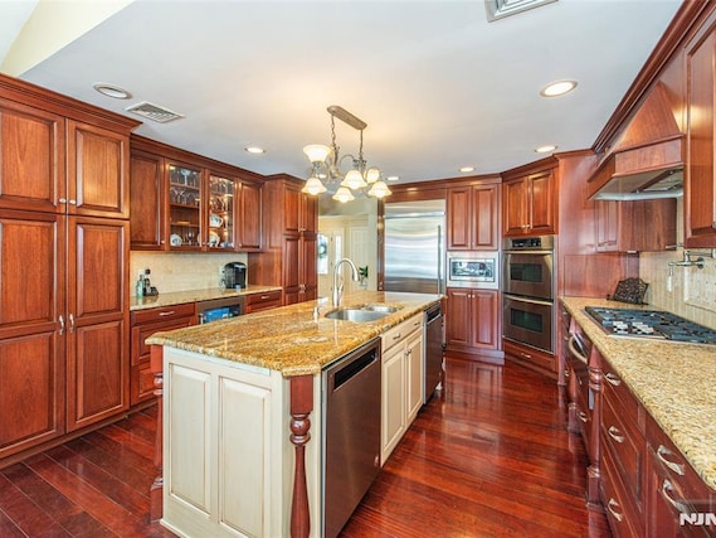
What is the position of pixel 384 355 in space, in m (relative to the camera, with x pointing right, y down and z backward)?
(0.15, 0.50, -2.00)

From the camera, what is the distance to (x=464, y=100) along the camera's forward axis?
228 centimetres

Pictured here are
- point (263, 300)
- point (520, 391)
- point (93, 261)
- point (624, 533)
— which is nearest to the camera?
point (624, 533)

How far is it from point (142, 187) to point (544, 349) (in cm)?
427

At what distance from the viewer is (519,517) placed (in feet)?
5.73

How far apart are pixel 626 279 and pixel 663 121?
2.17 m

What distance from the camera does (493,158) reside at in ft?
12.1

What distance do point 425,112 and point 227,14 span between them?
1.45m

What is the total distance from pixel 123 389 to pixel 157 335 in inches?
57.7

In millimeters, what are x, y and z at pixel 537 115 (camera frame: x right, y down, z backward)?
(1302, -1113, -2541)

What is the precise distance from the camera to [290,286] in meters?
4.48

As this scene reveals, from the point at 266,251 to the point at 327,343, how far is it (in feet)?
10.3

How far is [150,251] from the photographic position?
3.17m

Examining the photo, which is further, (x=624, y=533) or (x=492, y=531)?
(x=492, y=531)

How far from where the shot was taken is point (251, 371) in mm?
1383

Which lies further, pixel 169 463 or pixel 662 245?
pixel 662 245

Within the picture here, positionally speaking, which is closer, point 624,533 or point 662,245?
point 624,533

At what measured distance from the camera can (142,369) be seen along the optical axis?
2.83 m

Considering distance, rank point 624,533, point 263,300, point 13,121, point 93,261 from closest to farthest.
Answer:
point 624,533 < point 13,121 < point 93,261 < point 263,300

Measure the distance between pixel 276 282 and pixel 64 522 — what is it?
2950 mm

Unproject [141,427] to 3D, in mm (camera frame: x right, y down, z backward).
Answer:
(-1645, 1203, -2623)

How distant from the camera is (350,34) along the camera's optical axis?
159 centimetres

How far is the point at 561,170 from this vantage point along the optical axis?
3.61m
